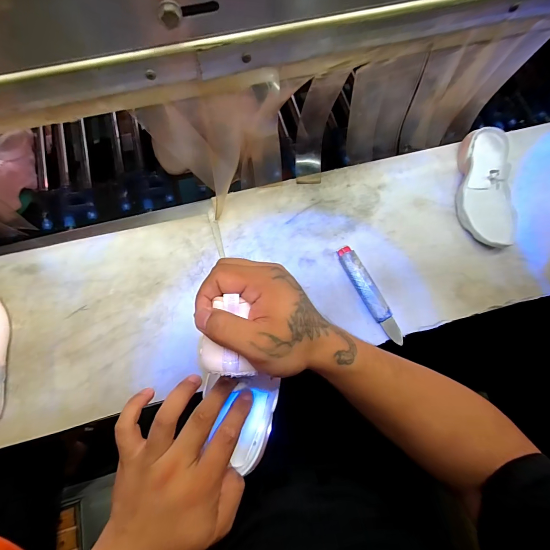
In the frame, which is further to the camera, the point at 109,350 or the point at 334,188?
the point at 334,188

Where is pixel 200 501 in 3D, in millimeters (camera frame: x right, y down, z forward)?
(-62, 188, 262)

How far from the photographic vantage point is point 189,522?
10.16 inches

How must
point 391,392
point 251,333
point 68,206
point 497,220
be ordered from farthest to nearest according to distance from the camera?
point 68,206 → point 497,220 → point 391,392 → point 251,333

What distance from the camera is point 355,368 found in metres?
0.277

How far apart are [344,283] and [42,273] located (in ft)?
1.499

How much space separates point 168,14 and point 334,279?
364 millimetres

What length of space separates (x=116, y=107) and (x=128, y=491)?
382 mm

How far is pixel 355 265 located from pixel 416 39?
28.5 cm

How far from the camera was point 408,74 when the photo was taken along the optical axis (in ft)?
1.351

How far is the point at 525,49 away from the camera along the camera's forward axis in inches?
16.41

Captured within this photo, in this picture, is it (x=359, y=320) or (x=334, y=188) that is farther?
(x=334, y=188)

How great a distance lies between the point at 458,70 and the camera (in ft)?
1.383

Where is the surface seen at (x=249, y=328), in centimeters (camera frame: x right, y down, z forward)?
(-1.9, 4.0, 23.6)

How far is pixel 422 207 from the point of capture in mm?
525

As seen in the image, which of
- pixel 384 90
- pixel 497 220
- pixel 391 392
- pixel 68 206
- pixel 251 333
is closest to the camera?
pixel 251 333

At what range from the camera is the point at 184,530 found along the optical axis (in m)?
0.257

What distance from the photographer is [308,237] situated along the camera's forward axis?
503mm

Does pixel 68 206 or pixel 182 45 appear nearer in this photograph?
pixel 182 45

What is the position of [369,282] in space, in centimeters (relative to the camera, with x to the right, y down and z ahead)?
(14.2, 1.2, 47.3)

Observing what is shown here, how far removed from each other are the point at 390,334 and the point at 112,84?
456 millimetres

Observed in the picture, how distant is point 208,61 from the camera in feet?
1.042

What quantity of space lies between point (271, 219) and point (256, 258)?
0.242 feet
